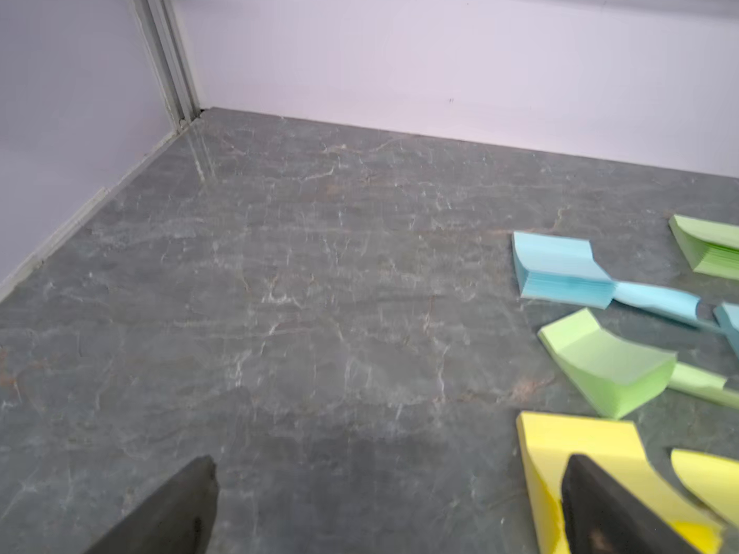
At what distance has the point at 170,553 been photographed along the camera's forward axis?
0.079 metres

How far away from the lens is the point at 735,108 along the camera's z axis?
44.7cm

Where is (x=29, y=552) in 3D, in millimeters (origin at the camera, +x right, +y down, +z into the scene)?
(-180, 137, 194)

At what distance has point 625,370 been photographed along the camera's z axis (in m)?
0.257

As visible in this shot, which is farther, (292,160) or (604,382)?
(292,160)

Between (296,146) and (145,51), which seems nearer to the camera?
(296,146)

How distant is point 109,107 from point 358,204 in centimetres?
34.8

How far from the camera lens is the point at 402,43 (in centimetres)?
48.0

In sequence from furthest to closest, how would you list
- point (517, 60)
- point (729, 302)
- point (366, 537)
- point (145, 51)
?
point (145, 51) → point (517, 60) → point (729, 302) → point (366, 537)

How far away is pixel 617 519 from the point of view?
7.2cm

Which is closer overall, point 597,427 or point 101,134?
point 597,427

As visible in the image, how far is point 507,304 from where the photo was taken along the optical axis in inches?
12.29

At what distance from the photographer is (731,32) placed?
40.4 centimetres

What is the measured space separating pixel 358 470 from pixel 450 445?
0.063 m

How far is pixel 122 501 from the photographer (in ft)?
0.685

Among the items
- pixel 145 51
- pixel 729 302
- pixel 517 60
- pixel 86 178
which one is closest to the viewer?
pixel 729 302

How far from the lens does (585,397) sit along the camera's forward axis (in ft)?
0.847

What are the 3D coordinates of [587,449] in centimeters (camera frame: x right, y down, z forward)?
(14.1, 10.4, 22.3)

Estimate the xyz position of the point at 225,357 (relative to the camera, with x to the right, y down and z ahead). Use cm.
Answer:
(-10.7, 5.7, 27.0)

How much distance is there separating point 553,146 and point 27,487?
0.644 m

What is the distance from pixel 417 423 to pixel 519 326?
12.3 cm

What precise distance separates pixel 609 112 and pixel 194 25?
0.604 m

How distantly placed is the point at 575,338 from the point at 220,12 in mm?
589
